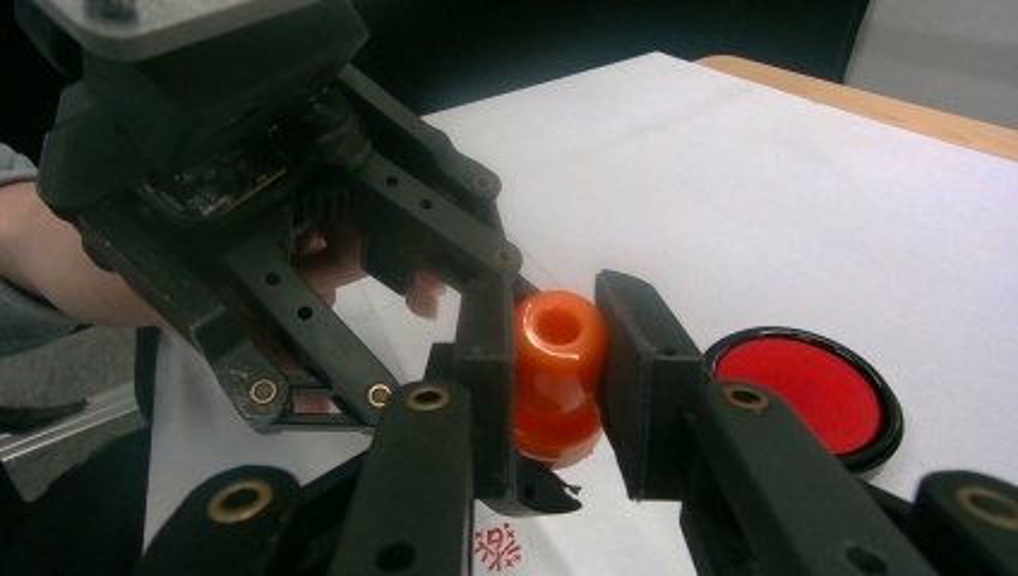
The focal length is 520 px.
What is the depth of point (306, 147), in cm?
12.1
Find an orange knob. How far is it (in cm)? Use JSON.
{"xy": [560, 322], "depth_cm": 9.7}
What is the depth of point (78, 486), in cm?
29.2
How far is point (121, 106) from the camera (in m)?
0.100
